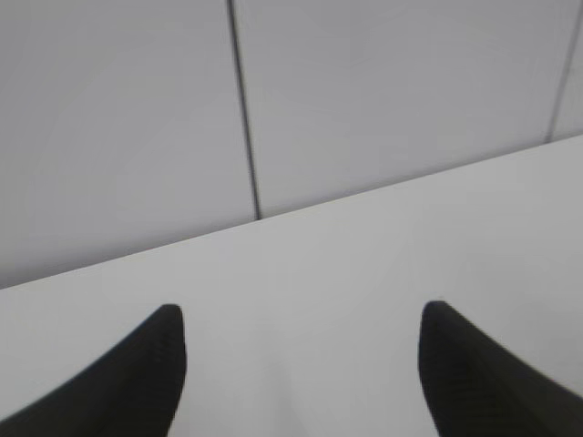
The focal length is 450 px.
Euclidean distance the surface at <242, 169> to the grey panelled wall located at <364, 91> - 16.4cm
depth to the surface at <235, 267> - 45.3cm
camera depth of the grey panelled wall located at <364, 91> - 50.8cm
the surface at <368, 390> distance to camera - 32.0cm
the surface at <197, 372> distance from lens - 34.7cm
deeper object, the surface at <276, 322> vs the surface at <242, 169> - The surface at <242, 169>
